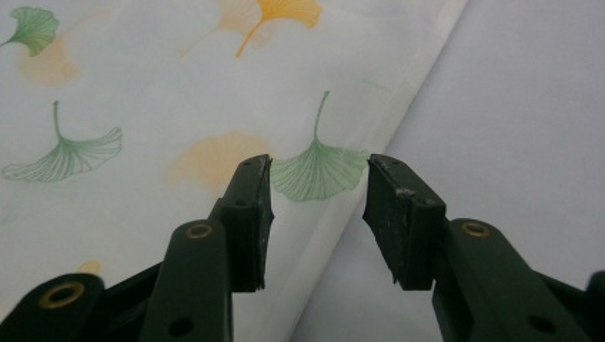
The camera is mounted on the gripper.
Tell me the distance between the spot at column 574, row 56 and the spot at column 194, row 180. In centimeters, please. No need to be exact.
20 cm

Tell me the distance between the spot at column 97, row 60 and the spot at column 475, row 258. In centimeters, please. No need to be exact.
23 cm

Tell me the distance between the spot at column 22, row 34 and the spot at column 528, row 143. In centimeters, please. No need to be exact.
31 cm

Which is further off, the spot at column 475, row 258 or the spot at column 574, row 56?
the spot at column 574, row 56

What's the distance from my viewpoint to the spot at column 194, row 180 in centimeters? No need to be exact.
16 cm

Depth of the spot at column 97, row 60 from the viewer in centimeters? No need to be exact.
19 cm

How far from the camera would you say the spot at column 22, row 34 is in centimeters? No need to be exact.
21 cm

